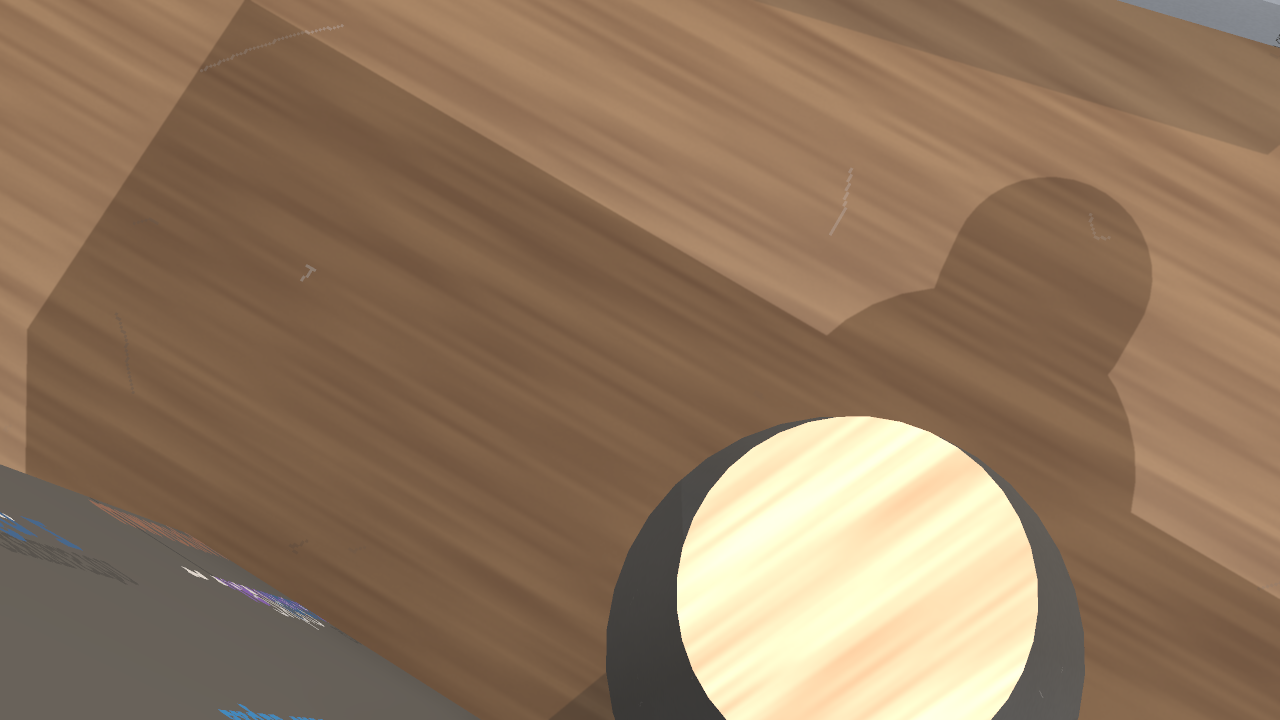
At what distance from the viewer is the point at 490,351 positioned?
423 millimetres

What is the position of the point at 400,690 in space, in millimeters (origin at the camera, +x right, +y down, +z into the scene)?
(-40, 56, 363)

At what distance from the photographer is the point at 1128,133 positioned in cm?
42.1

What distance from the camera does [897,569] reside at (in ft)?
0.59

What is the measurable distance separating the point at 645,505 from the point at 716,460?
144 mm

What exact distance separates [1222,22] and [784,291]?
100 millimetres

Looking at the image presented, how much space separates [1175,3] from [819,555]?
268mm

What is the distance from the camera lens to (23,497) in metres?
0.30

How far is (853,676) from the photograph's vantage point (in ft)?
0.58

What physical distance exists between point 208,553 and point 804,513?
24.1 centimetres

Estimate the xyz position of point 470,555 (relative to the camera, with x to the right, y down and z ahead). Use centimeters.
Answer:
(-3.3, 3.8, 41.6)

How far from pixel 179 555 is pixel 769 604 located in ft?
0.66

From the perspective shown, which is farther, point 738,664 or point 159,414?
point 159,414

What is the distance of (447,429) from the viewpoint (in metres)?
0.42

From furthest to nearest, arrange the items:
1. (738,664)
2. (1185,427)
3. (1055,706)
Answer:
1. (1185,427)
2. (1055,706)
3. (738,664)

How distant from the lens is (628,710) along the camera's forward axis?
26.4 centimetres

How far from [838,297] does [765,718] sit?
0.809 feet

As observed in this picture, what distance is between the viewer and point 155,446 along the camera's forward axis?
1.394 ft

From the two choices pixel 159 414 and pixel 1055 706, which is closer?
pixel 1055 706

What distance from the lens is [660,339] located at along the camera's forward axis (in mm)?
421

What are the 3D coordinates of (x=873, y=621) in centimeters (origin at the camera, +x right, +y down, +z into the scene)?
(1.9, 2.2, 17.9)

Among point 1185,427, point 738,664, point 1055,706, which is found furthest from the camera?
point 1185,427
